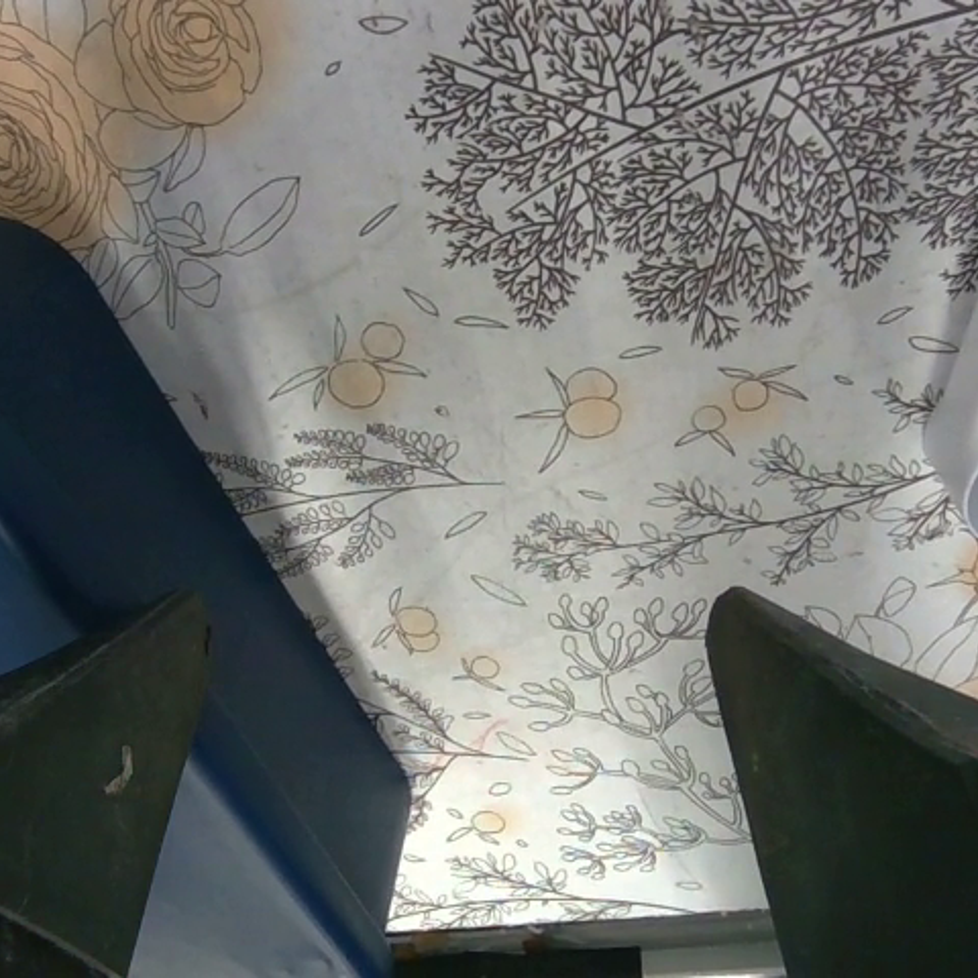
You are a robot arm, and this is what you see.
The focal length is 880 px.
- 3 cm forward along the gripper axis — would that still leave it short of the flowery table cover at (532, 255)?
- Yes.
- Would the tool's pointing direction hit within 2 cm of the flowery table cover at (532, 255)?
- No.
